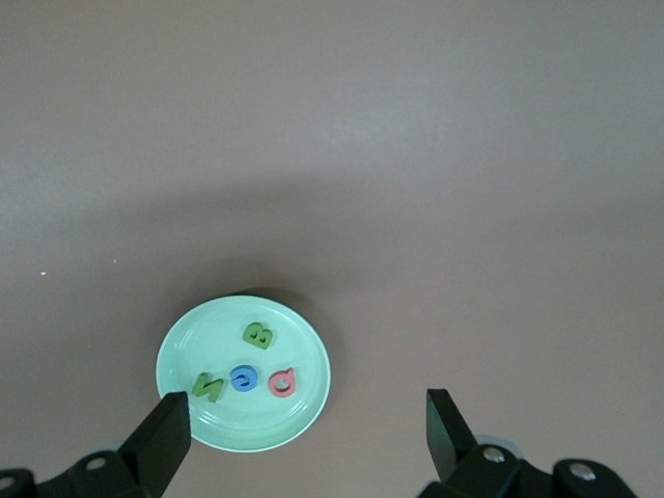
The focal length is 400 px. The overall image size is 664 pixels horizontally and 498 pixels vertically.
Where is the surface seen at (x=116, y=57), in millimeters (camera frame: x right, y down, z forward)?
(-222, -197, 406)

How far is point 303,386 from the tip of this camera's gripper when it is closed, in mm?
340

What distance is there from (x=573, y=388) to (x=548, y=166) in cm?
28.6

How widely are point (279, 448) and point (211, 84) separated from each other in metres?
0.44

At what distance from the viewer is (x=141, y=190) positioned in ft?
1.42

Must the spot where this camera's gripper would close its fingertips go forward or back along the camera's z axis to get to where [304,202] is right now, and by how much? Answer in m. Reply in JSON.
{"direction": "forward", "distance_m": 0.281}

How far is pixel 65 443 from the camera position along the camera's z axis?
49.4cm

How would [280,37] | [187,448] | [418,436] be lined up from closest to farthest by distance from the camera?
1. [187,448]
2. [280,37]
3. [418,436]

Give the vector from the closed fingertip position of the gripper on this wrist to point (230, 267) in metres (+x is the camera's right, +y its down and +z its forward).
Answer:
(-0.107, -0.041, 0.293)

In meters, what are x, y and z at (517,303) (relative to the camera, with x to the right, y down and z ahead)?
(0.220, 0.064, 0.482)

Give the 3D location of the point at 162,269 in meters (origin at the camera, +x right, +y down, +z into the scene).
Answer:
(-0.195, 0.021, 0.453)

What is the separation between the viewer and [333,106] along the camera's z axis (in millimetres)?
425

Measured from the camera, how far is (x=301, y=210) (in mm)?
447

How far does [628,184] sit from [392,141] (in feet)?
0.91

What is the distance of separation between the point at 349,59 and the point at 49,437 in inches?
22.43

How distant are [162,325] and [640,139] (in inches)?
23.03

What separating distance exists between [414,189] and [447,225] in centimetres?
5.7

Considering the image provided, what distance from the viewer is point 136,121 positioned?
419mm

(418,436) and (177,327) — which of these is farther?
(418,436)

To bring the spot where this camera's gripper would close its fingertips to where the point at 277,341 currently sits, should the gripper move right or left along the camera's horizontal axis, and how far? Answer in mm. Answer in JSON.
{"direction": "left", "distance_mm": 56}

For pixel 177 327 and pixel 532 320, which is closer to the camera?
pixel 177 327

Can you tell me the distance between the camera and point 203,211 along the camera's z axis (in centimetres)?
44.2

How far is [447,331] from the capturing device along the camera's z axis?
0.48 metres

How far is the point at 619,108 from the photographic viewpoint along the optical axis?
1.437 feet

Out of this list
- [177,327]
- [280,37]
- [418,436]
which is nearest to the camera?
[280,37]

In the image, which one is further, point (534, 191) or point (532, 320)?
point (532, 320)

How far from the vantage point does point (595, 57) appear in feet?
1.40
